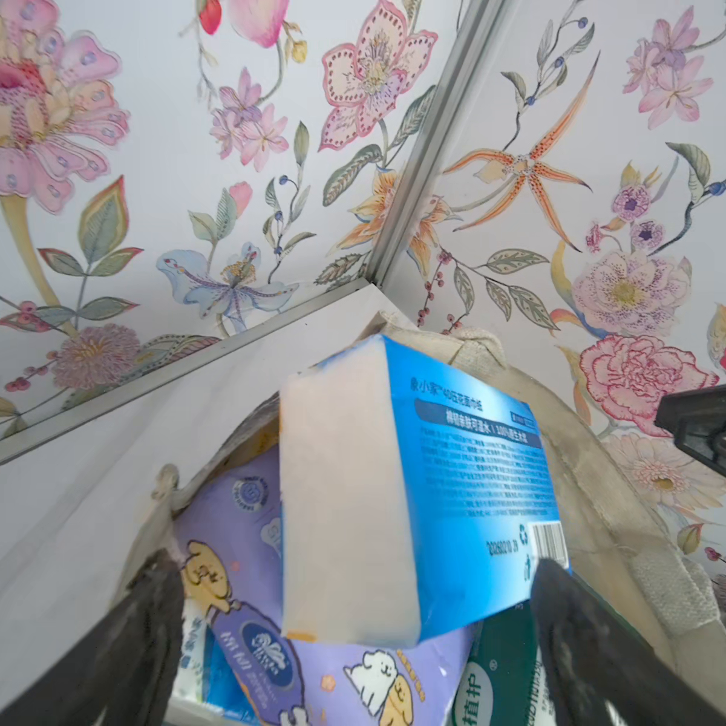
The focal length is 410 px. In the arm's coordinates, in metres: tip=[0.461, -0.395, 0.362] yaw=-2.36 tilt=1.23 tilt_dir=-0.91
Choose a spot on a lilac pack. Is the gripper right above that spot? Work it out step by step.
Lilac pack: pixel (314, 684)
Spot straight below the gripper: (312, 629)
Gap right in the picture ~ 0.010 m
Gap up in the picture ~ -0.010 m
Picture right, in the arm's axes = (cos(yaw), sin(yaw)) = (cos(-2.36), sin(-2.36)) = (-0.710, -0.704)
Picture up, in the arm's axes = (-sin(yaw), cos(yaw)) = (0.704, -0.710)
Move = gap right * picture right + gap up * picture up = 0.010 * (-0.710, -0.704) + (-0.010) * (0.704, -0.710) = (-0.014, 0.000) m
New position = tip + move = (0.461, -0.395) + (-0.014, 0.000) = (0.447, -0.395) m
Distance to move = sqrt((-0.014)**2 + 0.000**2) = 0.014 m
Lined up (within 0.02 m)? 0.014 < 0.02, so yes
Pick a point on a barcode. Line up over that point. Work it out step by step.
Barcode: pixel (544, 530)
Spot straight below the gripper: (312, 629)
Gap right in the picture ~ 0.102 m
Gap up in the picture ~ 0.039 m
Picture right, in the arm's axes = (cos(yaw), sin(yaw)) = (cos(-2.36), sin(-2.36)) = (-0.710, -0.704)
Picture up, in the arm's axes = (-sin(yaw), cos(yaw)) = (0.704, -0.710)
Move = gap right * picture right + gap up * picture up = 0.102 * (-0.710, -0.704) + 0.039 * (0.704, -0.710) = (-0.045, -0.099) m
New position = tip + move = (0.461, -0.395) + (-0.045, -0.099) = (0.416, -0.494) m
Distance to move = sqrt((-0.045)**2 + (-0.099)**2) = 0.109 m
Lined up before the move (within 0.02 m)? 0.109 >= 0.02, so no
